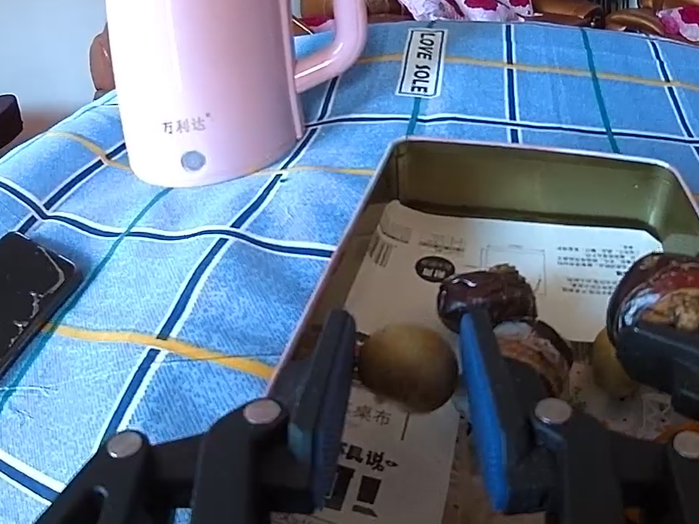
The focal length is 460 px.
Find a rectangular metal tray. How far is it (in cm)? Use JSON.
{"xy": [539, 165], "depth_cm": 22.8}
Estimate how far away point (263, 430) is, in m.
0.072
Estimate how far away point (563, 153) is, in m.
0.220
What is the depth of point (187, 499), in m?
0.063
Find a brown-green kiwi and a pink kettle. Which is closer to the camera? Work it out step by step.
Brown-green kiwi: pixel (411, 368), depth ≈ 10.7 cm
Pink kettle: pixel (223, 18), depth ≈ 25.2 cm
Comparison: 10.7 < 25.2
Closer to the camera: brown-green kiwi
